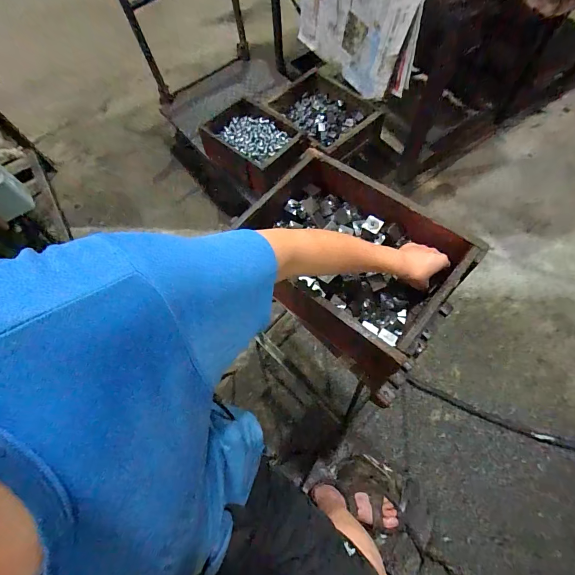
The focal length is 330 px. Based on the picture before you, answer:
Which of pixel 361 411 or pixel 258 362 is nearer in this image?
pixel 361 411

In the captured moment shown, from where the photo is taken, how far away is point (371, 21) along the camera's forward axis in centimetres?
120.8

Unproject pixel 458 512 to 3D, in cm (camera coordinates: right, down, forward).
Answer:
(56.3, 73.9, 109.8)

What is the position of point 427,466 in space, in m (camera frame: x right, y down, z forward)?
(0.482, 0.615, 1.148)

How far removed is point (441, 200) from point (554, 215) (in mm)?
512

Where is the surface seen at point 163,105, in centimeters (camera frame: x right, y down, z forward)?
(-60.6, -89.0, 163.6)

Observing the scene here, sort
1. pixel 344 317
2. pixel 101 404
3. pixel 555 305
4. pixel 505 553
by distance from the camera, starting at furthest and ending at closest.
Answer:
pixel 555 305 > pixel 505 553 > pixel 344 317 > pixel 101 404

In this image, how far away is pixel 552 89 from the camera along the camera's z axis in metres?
1.884

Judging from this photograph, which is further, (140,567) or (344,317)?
(344,317)

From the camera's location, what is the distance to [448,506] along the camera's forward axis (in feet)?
3.629

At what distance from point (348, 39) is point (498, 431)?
1.576m

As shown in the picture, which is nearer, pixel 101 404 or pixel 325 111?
pixel 101 404

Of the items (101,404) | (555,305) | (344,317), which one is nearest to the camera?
(101,404)

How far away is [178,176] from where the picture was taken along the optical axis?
174.3 cm

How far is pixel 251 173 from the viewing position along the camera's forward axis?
4.265 ft

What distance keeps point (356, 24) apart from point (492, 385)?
1440mm

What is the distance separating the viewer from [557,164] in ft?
5.452

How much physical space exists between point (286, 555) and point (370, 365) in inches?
12.51

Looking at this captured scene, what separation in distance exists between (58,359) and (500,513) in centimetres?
140.7

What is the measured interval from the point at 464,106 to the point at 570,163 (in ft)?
1.941

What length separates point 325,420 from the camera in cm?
119.6

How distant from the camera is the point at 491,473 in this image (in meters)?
1.134

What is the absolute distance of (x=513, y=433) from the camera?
1164 millimetres
